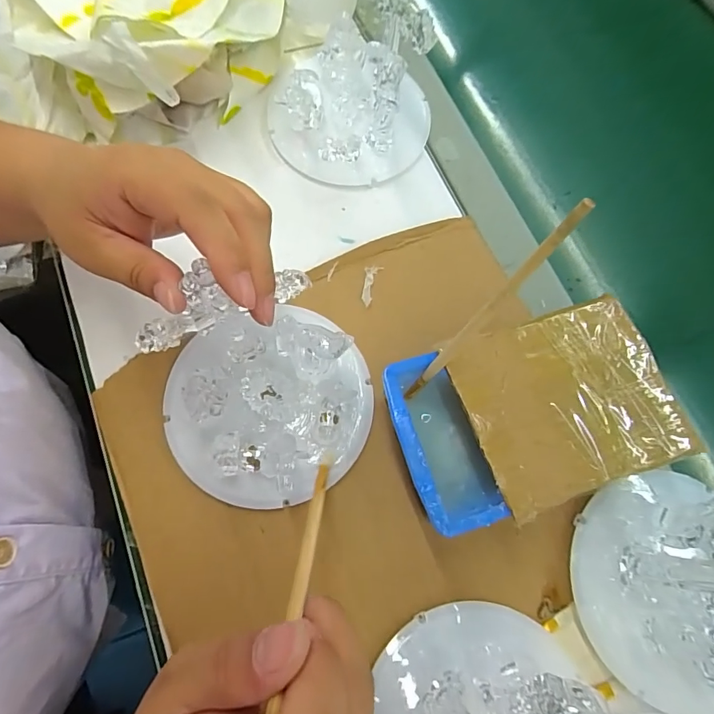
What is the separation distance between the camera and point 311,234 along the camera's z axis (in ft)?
1.12

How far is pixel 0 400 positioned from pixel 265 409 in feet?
0.42

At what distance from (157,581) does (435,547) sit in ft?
0.55

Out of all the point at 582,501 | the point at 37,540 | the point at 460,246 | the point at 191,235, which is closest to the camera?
the point at 191,235

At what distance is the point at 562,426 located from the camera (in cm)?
24.4

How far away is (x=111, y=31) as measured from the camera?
0.27 meters

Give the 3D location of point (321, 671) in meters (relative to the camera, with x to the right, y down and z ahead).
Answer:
(-0.011, 0.093, 0.132)

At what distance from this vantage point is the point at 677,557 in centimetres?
26.0

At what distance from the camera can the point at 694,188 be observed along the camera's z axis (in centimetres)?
43.7

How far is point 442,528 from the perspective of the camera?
0.23m

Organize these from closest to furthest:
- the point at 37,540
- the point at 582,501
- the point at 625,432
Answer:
the point at 37,540
the point at 625,432
the point at 582,501

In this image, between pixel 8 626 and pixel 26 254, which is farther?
pixel 26 254

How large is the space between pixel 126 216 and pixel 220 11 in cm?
24.9

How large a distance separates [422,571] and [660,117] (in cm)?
45.1

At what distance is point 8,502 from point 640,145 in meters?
0.57

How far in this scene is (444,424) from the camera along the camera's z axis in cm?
27.7

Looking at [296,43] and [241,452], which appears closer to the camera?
[241,452]

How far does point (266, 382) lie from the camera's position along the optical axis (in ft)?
0.90

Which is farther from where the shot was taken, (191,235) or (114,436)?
(114,436)

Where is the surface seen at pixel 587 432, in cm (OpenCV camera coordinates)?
(12.6, 4.1, 24.4)

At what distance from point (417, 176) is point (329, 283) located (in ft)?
0.39

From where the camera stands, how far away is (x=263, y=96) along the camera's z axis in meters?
0.38

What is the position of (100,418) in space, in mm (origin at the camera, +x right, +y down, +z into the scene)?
(-165, 39, 286)
